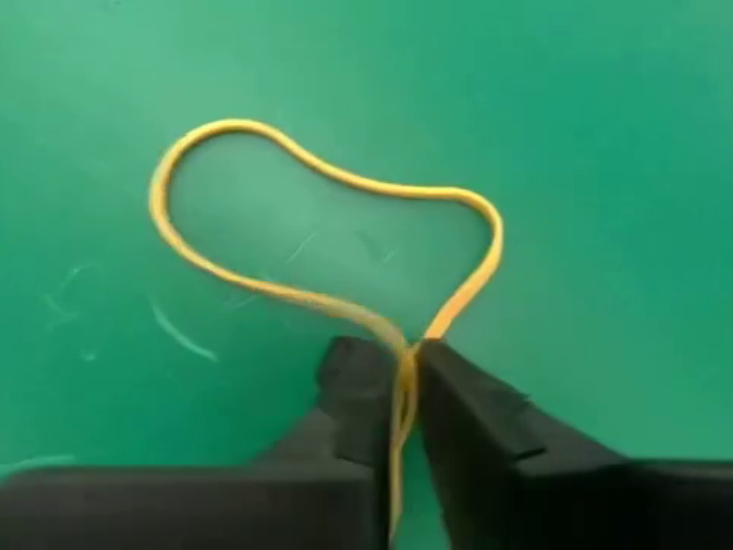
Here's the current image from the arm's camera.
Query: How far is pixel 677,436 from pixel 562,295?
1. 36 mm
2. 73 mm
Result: 1
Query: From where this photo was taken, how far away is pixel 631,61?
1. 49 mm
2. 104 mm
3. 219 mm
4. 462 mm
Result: 2
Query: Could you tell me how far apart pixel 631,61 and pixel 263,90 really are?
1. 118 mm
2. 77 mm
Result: 2
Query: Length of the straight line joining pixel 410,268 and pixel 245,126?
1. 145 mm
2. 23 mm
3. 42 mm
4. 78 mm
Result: 3
